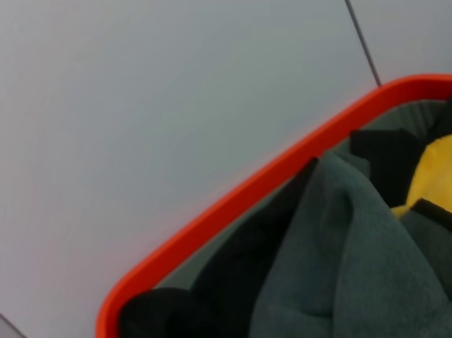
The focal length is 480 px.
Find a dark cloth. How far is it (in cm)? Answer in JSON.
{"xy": [392, 151], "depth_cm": 38.9}
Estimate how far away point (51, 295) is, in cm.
36.4
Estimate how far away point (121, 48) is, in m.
0.34
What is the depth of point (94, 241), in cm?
36.9
